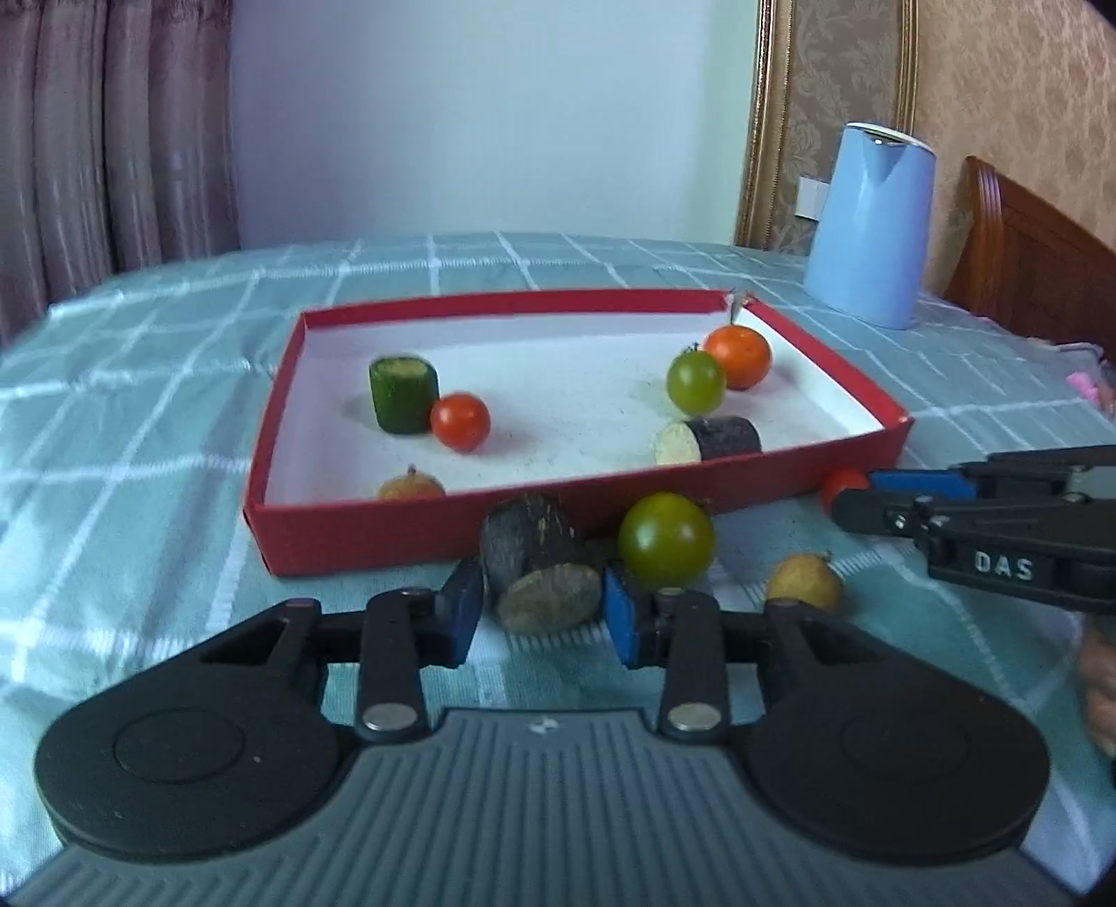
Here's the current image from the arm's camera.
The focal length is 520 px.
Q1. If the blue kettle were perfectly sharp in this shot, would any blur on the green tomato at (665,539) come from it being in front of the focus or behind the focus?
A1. in front of the focus

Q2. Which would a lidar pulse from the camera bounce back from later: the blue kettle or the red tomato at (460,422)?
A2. the blue kettle

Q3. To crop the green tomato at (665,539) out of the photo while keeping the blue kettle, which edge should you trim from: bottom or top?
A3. bottom

